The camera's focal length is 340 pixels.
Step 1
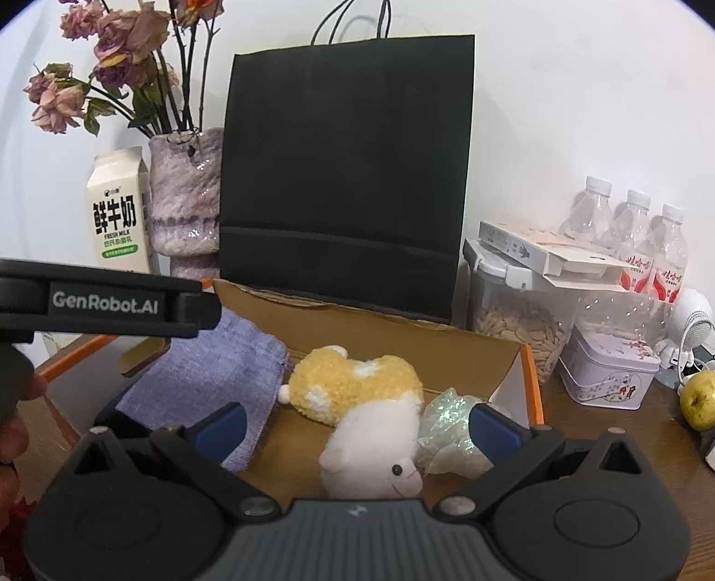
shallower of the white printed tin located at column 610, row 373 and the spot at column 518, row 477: The spot at column 518, row 477.
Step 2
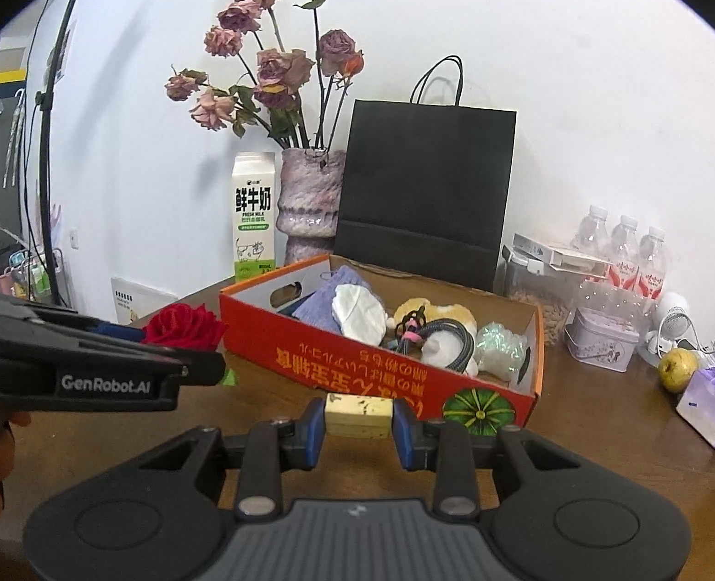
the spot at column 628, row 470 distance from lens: 21.3 centimeters.
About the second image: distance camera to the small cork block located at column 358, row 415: 13.3 centimeters.
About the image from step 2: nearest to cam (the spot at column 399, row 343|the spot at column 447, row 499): The spot at column 447, row 499.
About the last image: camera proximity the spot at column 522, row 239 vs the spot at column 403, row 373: The spot at column 403, row 373.
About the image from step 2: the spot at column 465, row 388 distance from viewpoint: 24.0 centimeters.
